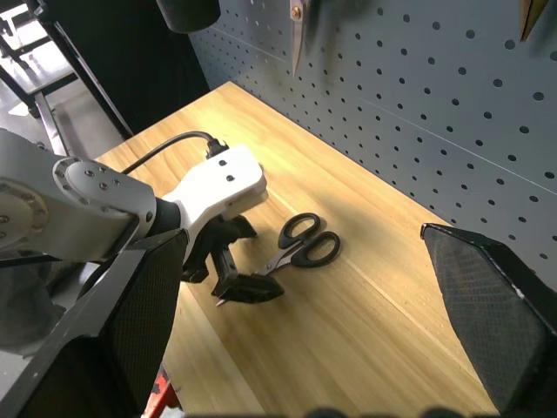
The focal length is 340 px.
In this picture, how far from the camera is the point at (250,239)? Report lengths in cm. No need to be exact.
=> approx. 37 cm
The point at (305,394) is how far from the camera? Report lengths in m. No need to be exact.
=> approx. 0.27 m
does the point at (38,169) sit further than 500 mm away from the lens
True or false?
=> false
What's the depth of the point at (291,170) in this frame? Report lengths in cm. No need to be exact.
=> approx. 42 cm
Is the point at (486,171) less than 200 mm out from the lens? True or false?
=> false
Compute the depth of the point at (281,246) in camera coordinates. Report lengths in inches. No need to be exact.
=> approx. 14 in
